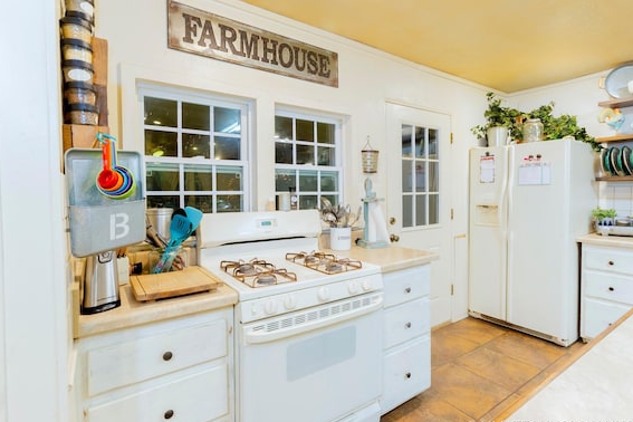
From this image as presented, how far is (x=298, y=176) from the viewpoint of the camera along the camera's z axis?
7.54 feet

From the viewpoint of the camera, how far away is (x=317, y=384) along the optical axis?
150 centimetres

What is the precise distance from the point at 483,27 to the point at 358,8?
35.5 inches

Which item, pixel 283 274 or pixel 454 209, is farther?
pixel 454 209

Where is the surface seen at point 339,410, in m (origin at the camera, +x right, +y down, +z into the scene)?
(0.11, 0.94, 1.59)

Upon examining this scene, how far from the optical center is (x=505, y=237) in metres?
3.05

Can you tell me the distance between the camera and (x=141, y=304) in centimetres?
120

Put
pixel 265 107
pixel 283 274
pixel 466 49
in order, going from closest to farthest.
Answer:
pixel 283 274, pixel 265 107, pixel 466 49

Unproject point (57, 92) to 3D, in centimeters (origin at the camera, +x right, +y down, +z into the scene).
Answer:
(-59, -27, 73)

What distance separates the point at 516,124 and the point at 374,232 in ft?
6.54

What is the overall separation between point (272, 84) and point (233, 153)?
0.50 meters

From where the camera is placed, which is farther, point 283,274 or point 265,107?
point 265,107

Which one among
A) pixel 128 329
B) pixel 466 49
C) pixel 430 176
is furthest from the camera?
pixel 430 176

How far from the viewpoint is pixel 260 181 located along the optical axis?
79.2 inches

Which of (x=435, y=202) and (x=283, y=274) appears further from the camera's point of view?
(x=435, y=202)

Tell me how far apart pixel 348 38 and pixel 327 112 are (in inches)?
22.6

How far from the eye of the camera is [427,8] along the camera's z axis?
77.6 inches

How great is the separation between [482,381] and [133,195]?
2.45 metres

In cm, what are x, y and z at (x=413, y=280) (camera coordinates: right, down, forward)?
(57, 40, 194)

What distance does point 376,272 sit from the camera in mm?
1703

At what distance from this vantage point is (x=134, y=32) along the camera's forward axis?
1.60 m

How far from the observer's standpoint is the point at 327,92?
230cm

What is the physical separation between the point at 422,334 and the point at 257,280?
1157 millimetres
